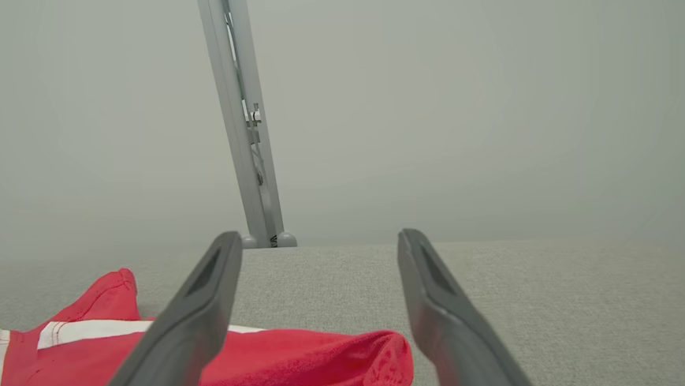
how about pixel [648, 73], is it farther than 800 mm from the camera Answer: No.
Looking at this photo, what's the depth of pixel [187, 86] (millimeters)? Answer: 669 mm.
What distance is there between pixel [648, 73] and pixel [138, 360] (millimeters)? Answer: 768 mm.
